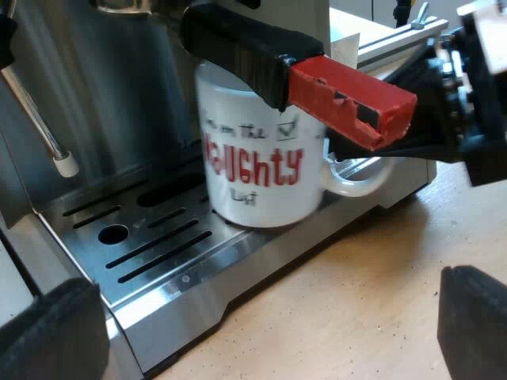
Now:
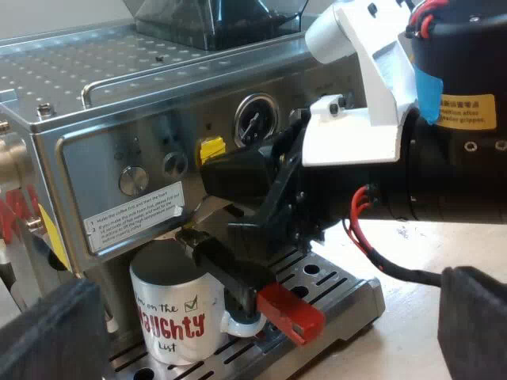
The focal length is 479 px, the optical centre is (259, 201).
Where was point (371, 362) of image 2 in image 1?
[418, 237]
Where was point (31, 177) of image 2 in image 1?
out of view
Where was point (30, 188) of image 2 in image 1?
out of view
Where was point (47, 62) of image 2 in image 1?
out of view
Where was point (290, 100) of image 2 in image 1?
out of view
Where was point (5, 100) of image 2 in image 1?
out of view
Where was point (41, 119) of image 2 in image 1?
out of view
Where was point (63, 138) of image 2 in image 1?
out of view
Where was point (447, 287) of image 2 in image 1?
on the gripper
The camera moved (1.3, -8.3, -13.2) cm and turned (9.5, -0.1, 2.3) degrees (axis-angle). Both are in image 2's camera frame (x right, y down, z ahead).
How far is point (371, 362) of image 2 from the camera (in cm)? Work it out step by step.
Same point in image 1: (418, 237)
Lens distortion: small
Without the rotation = (418, 237) rotated by (-9.5, 0.1, -2.3) degrees = (426, 312)
Shift in x = 426 - 371 = 55 px
Pixels from centre = 426 - 259 = 167 px
Depth = (focal length * move right - pixels from centre * move ahead) / shift = (479 * 1.3 - 167 * (-13.2)) / 55 = (622.7 - (-2204.4)) / 55 = 2827.1 / 55 = 51.4 cm
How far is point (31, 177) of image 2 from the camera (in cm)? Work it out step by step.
Same point in image 1: out of view, so can't triangulate
Estimated depth: about 29.4 cm
